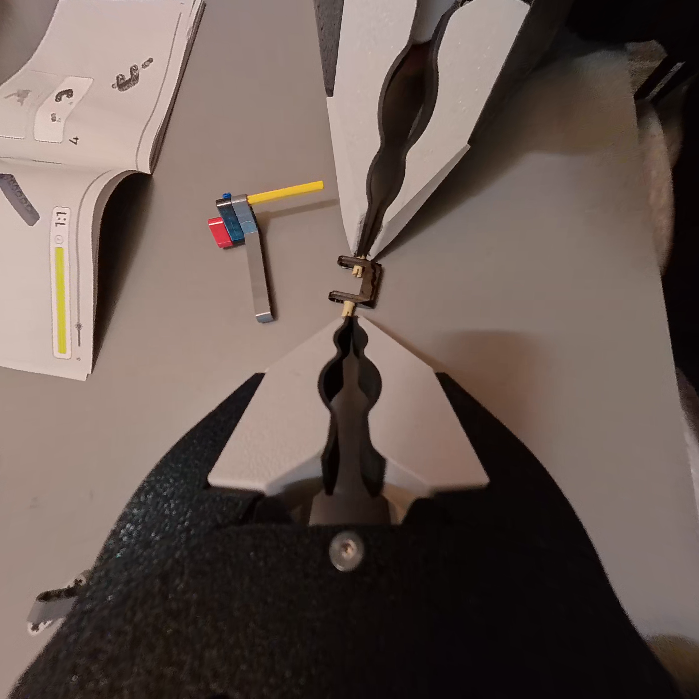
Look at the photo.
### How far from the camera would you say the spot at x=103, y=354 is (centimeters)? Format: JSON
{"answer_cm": 15.9}

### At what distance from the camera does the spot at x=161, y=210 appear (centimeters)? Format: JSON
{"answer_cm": 17.4}

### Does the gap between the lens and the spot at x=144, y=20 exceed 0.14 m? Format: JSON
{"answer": true}

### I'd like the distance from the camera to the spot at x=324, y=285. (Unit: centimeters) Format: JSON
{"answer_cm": 15.9}

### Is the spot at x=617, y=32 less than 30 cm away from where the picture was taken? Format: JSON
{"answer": true}

